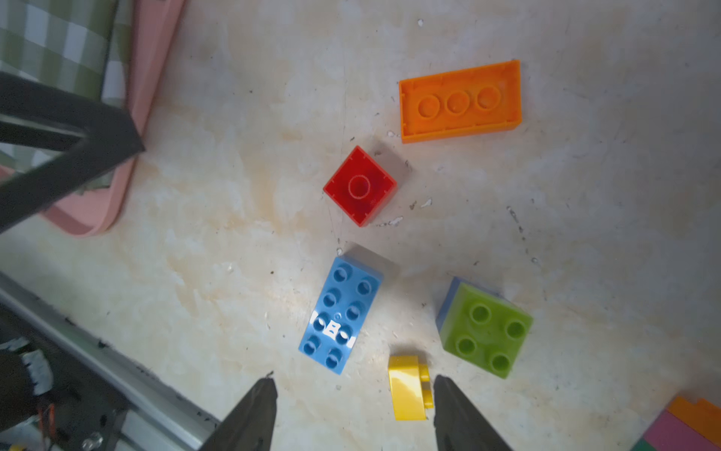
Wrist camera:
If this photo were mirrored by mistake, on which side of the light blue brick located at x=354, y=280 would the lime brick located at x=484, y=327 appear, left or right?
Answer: Left.
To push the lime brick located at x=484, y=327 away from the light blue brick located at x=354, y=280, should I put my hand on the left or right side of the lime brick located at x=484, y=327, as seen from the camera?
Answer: Left.
